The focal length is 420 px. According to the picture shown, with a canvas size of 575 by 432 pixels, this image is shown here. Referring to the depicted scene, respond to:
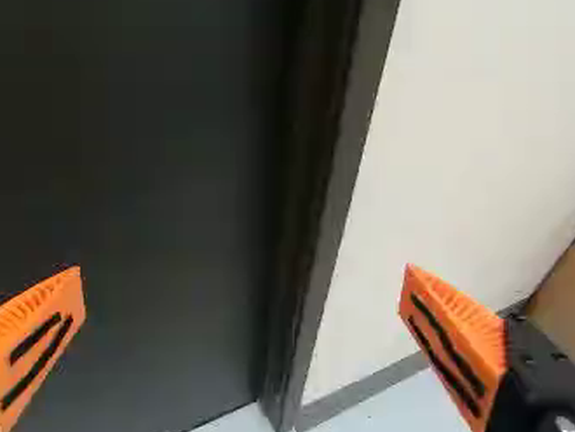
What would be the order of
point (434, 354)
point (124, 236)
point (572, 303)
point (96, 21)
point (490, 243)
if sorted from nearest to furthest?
point (434, 354) → point (96, 21) → point (124, 236) → point (490, 243) → point (572, 303)

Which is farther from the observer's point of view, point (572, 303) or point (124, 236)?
point (572, 303)

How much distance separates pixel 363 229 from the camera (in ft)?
1.860

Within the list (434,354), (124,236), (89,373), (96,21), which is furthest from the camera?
(89,373)

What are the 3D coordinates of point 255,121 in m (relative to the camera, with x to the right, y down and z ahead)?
(-0.036, -0.103, 0.441)

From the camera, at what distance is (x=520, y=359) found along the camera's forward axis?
0.130 m

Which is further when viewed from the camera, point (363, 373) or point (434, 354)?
point (363, 373)

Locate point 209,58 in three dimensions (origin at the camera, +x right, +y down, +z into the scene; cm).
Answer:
(-7.2, -14.6, 36.8)

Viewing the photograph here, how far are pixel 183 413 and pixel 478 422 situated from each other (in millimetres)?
813

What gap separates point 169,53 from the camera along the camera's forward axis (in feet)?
1.136

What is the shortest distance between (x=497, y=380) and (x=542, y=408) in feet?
0.039

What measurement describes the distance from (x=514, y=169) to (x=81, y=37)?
0.609 m

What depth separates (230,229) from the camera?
538 mm

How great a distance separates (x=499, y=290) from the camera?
0.969 meters

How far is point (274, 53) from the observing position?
395 mm

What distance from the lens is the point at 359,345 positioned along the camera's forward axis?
814 mm

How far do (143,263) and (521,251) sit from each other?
738mm

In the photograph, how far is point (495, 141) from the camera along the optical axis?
574 mm

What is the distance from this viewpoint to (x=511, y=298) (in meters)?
1.053

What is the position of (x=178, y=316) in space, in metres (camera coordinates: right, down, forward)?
(-0.163, 0.147, 0.610)

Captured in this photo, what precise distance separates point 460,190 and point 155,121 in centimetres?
43.9

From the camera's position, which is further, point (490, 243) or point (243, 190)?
point (490, 243)

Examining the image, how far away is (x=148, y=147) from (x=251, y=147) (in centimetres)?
11.7
